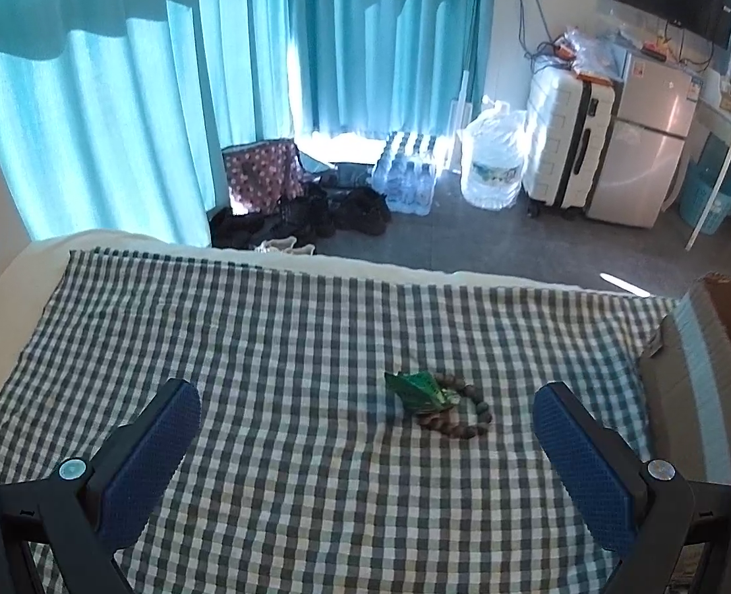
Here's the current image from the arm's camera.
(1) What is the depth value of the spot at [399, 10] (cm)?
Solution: Close to 152.6 centimeters.
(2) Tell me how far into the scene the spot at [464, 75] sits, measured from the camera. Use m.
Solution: Looks like 1.678 meters.
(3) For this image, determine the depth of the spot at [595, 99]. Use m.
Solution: It's roughly 1.238 meters from the lens.
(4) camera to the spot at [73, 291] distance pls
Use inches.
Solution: 17.8 inches, roughly.
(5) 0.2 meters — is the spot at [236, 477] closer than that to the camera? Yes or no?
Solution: no
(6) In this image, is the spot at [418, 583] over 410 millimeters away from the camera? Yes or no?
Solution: no
